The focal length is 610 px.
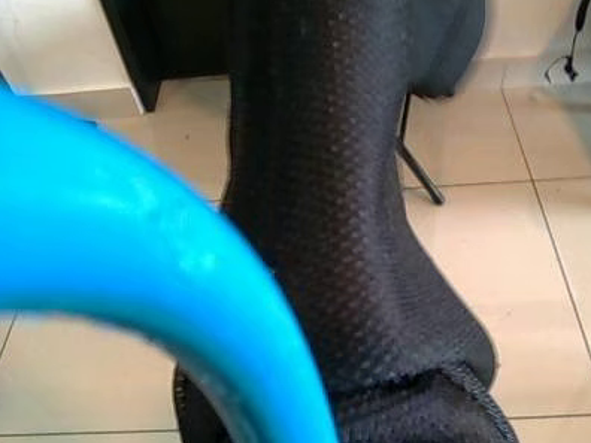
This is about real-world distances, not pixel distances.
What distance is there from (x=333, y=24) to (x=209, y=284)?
4.6 centimetres

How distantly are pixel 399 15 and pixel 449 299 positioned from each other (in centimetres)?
4.2

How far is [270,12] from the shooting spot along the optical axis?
0.295 ft

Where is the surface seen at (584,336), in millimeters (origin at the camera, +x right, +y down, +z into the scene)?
(509, 203, 1051)

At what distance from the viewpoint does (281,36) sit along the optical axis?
0.087 meters

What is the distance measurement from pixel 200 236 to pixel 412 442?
3.4 centimetres

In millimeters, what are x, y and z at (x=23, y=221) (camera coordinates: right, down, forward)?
(-23, 0, 52)

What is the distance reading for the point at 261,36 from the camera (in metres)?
0.090

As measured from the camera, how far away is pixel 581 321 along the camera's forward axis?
1.073 metres

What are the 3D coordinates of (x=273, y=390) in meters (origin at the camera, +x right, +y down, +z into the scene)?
(-0.002, 0.017, 0.059)

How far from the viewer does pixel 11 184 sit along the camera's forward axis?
51mm

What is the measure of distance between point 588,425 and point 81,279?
3.502ft

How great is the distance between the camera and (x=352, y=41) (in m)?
0.085

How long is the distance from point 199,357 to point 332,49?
47 millimetres

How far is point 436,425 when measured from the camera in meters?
0.068

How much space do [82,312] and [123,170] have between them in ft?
0.044

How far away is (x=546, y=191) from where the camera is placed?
1293 mm

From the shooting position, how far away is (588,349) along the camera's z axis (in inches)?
40.62
